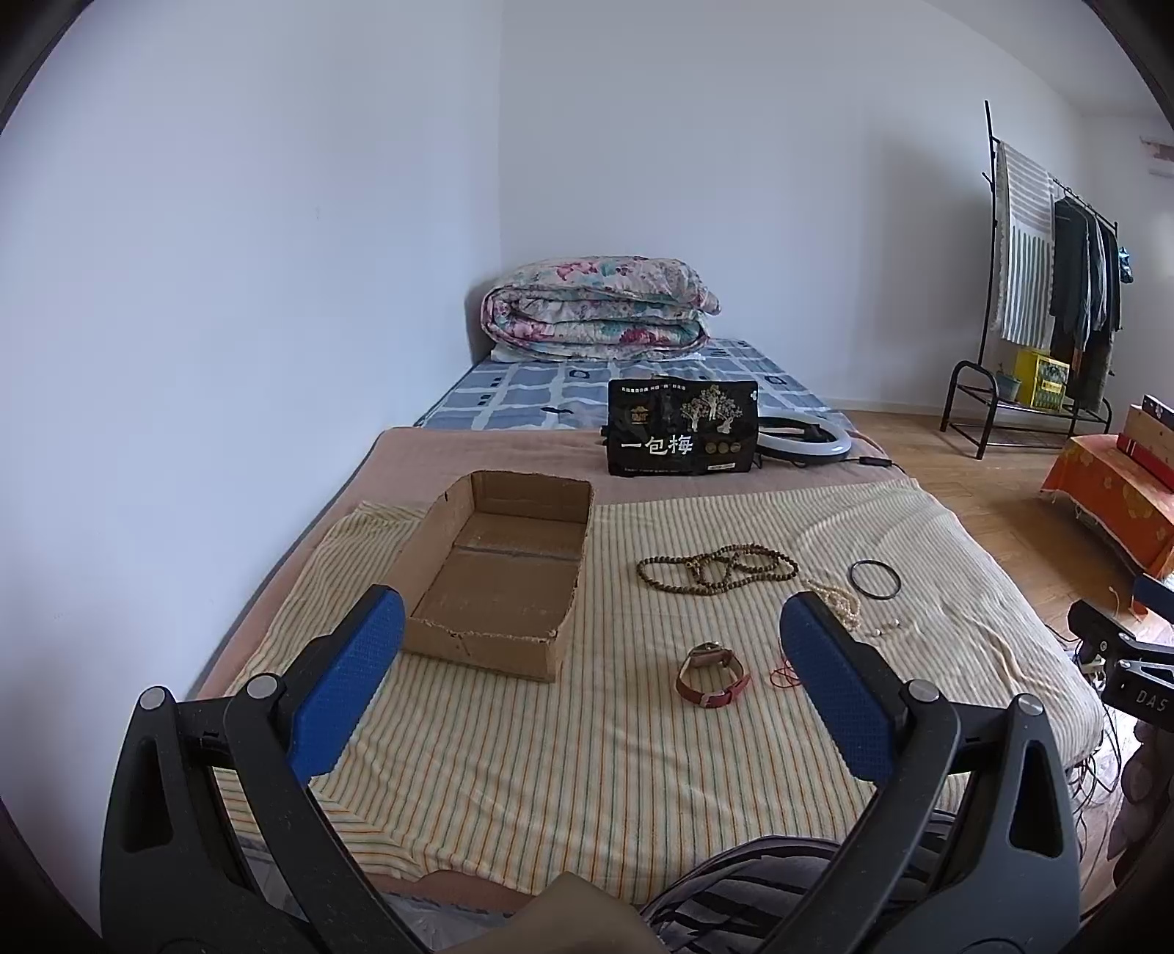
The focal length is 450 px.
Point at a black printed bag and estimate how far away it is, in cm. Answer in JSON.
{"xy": [666, 425], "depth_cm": 67.7}
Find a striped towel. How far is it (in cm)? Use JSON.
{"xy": [515, 783], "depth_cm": 26.9}
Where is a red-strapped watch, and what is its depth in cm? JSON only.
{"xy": [706, 654], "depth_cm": 36.1}
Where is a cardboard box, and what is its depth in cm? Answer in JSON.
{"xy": [486, 574], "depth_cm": 47.5}
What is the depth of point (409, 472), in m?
0.70
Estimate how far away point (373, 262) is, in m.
0.72
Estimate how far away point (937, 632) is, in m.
0.36
